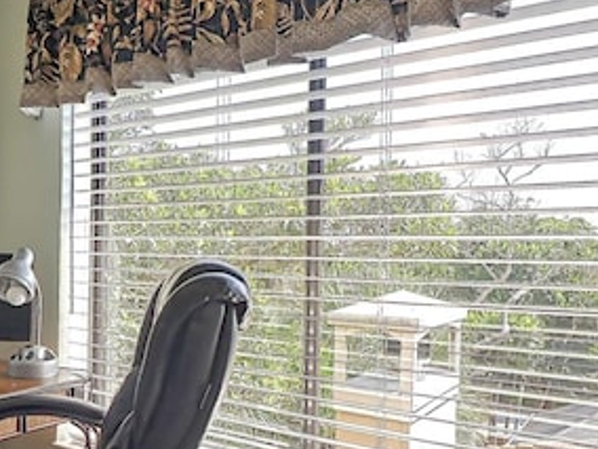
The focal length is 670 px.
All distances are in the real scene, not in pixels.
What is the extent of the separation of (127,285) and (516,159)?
1267 mm

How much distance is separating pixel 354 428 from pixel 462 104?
847 mm

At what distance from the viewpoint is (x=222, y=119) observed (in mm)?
2076

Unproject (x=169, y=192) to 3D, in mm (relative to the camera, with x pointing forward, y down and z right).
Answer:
(2158, -103, -429)

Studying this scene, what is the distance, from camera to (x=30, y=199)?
239 centimetres

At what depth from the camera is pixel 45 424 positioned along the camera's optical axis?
1.90 metres

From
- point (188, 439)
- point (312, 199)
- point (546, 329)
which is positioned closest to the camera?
point (188, 439)

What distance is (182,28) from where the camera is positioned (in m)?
1.92

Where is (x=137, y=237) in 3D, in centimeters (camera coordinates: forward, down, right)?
(219, 4, -55)

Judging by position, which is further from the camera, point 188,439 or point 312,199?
point 312,199

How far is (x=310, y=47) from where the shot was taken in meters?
1.73

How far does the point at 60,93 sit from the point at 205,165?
587 millimetres

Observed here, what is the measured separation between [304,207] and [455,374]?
0.59 meters

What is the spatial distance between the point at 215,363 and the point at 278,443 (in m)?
0.90

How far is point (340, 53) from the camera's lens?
1.87m

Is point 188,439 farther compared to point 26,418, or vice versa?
point 26,418

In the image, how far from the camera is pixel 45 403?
63.0 inches

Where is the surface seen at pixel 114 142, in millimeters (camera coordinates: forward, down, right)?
(2286, -288, -648)

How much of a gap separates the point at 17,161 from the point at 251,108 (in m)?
1.03

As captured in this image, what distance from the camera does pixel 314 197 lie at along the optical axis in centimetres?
187

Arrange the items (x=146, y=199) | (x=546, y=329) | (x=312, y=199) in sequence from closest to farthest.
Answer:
(x=546, y=329), (x=312, y=199), (x=146, y=199)

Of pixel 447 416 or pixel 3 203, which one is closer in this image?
pixel 447 416

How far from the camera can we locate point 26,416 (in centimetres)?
166
